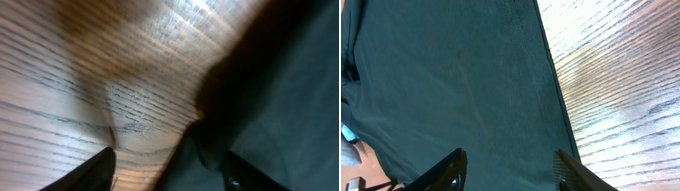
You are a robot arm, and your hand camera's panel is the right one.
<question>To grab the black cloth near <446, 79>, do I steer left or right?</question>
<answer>left</answer>
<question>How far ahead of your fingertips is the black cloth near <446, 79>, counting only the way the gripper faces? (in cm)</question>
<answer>14.0</answer>
